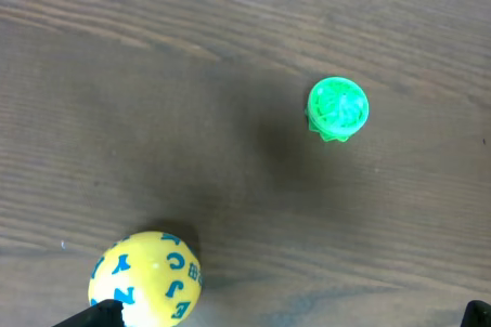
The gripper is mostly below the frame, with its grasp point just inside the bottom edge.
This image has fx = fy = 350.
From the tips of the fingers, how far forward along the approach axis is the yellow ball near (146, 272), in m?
0.088 meters.
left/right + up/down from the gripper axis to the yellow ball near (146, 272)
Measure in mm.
79 millimeters left, 54 millimeters down.
